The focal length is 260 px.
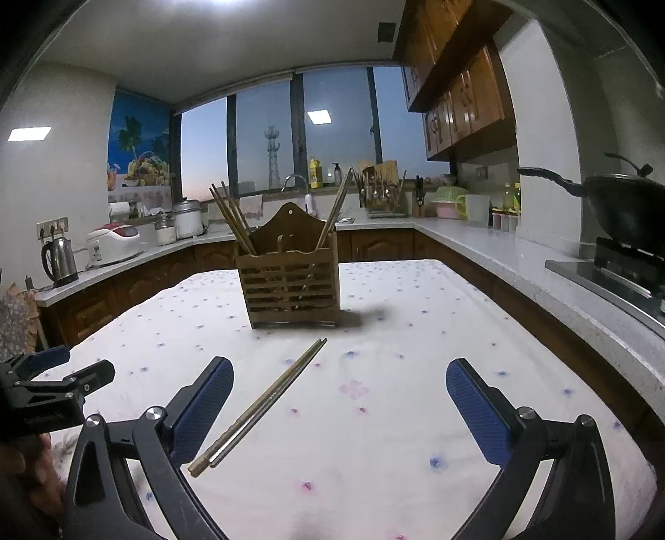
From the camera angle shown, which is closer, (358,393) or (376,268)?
(358,393)

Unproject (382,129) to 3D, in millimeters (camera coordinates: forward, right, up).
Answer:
(1838, 370, 1306)

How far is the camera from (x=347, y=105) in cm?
182.0

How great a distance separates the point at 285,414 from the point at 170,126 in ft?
9.512

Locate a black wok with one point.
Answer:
(624, 204)

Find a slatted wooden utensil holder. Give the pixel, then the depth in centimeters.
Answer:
(291, 283), 36.3 centimeters

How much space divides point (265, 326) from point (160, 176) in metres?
2.399

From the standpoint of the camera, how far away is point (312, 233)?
40.1cm

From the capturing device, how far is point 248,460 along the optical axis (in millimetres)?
156

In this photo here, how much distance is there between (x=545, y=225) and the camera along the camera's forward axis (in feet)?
1.997

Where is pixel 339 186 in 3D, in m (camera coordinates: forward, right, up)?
(1.877, 0.007, 0.764)

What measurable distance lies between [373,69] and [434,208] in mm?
1414

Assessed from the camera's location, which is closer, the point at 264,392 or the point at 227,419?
the point at 227,419

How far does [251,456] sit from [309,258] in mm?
258

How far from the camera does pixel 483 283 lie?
54.5 cm

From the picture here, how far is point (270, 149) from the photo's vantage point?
197.9cm

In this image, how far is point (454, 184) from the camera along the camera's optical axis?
5.974 ft

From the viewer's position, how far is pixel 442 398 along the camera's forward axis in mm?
211

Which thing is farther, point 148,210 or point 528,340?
point 148,210
